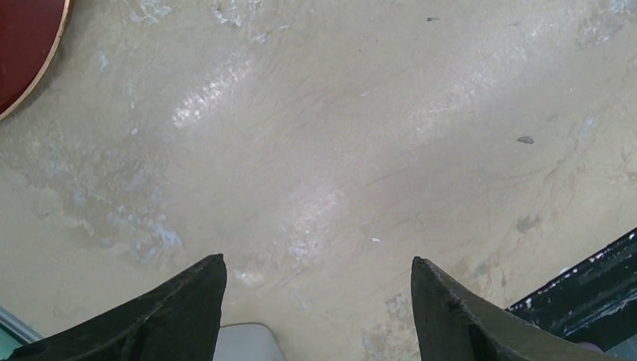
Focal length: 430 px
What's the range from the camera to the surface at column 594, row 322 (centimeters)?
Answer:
40.3 centimeters
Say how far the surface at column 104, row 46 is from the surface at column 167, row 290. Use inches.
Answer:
10.0 inches
